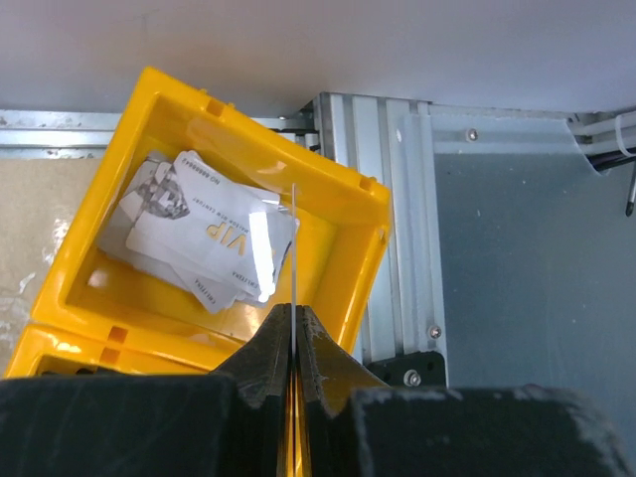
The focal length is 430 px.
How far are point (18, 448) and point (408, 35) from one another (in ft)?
0.744

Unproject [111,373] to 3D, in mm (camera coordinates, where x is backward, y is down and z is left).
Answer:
(-180, 58, 89)

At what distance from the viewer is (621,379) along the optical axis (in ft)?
1.477

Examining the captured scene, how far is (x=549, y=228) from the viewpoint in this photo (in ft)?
1.338

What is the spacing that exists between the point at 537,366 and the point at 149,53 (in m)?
0.399

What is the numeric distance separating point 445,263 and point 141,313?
236 millimetres

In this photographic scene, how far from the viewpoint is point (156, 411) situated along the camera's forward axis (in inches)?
1.23

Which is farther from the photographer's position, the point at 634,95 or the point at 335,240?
the point at 634,95

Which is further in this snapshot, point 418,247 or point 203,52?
point 418,247

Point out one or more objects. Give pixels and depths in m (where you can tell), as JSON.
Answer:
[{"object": "thin credit card", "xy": [292, 248]}, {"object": "orange bin", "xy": [358, 214], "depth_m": 0.272}]

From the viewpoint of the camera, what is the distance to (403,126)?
0.339 meters

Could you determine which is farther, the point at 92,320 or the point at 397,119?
the point at 397,119

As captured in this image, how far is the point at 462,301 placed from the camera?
1.192ft

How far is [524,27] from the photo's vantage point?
21.0 centimetres

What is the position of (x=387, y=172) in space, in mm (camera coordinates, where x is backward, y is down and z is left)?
(-332, -50, -52)

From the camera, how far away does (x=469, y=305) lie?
36.6 centimetres

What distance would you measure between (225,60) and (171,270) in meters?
0.120

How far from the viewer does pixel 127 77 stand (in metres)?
0.223
